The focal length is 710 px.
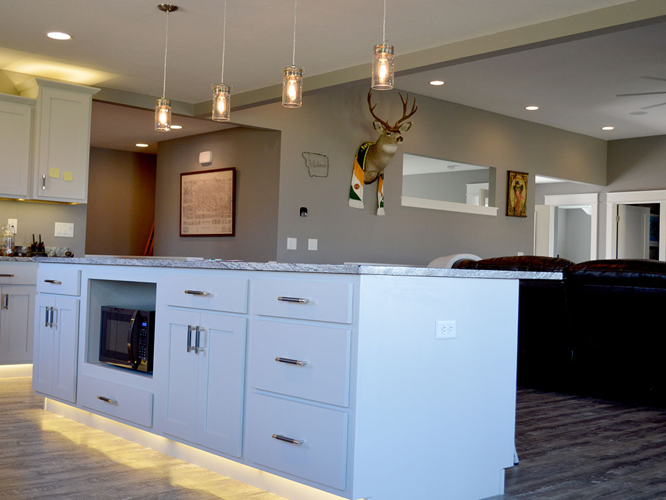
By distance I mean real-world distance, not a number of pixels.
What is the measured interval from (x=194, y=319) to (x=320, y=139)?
4.19 meters

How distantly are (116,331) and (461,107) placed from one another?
18.4 feet

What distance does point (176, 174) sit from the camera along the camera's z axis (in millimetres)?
8425

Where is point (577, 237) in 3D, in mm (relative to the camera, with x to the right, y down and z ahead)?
(4436, -221, 12960)

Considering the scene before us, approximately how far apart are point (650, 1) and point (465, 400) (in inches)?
100

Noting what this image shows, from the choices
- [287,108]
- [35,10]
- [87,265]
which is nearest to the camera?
[87,265]

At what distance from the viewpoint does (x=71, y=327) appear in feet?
12.3

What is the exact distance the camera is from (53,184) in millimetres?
5844

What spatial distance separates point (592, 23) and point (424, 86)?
10.5ft

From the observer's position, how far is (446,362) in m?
2.56

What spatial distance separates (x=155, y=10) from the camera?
14.1 feet

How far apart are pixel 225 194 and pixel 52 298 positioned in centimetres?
355

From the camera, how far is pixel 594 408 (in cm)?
461

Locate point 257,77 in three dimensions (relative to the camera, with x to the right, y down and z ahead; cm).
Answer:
(-61, -138, 569)

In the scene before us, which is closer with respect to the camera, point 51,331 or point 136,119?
point 51,331

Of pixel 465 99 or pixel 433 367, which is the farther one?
pixel 465 99

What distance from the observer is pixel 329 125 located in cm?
698

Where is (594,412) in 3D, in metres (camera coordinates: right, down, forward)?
(1.63, 1.01, 4.46)

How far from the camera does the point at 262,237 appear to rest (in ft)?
22.2

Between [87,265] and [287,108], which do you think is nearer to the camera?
[87,265]

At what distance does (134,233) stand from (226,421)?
795 centimetres

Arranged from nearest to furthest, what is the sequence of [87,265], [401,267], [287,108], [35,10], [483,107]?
1. [401,267]
2. [87,265]
3. [35,10]
4. [287,108]
5. [483,107]

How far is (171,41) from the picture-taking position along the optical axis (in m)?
4.87
